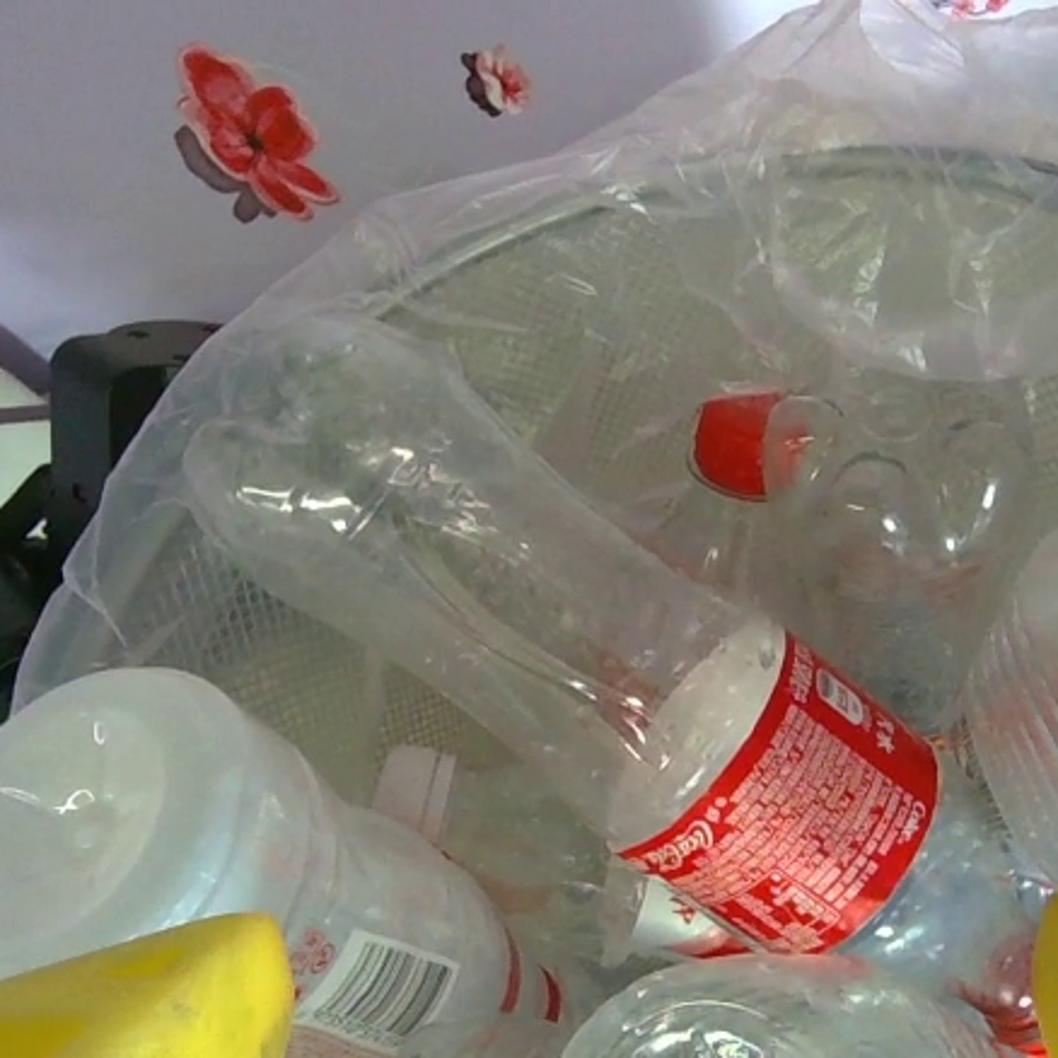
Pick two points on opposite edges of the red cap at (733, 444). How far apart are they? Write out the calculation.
True span ≈ 2.7 cm
Opposite edges: (724, 491), (743, 394)
Span in the image = √((743 - 724)² + (491 - 394)²) = 99 px
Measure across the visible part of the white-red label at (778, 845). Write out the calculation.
True span ≈ 5.4 cm
Opposite edges: (722, 918), (883, 712)
Span in the image = √((883 - 722)² + (918 - 712)²) = 261 px
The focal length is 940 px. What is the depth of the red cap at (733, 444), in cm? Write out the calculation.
Distance from the camera = focal length · true span / span in the image = 940 · 2.7 / 99 = 25.6 cm
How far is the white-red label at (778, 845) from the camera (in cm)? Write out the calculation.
Distance from the camera = focal length · true span / span in the image = 940 · 5.4 / 261 = 19.4 cm
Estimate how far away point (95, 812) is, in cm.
13.9
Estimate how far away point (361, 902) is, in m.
0.170
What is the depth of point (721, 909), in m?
0.195
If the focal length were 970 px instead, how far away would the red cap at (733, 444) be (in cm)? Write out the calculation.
Distance from the camera = focal length · true span / span in the image = 970 · 2.7 / 99 = 26.5 cm
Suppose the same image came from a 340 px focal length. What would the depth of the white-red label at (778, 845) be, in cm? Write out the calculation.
Distance from the camera = focal length · true span / span in the image = 340 · 5.4 / 261 = 7.0 cm
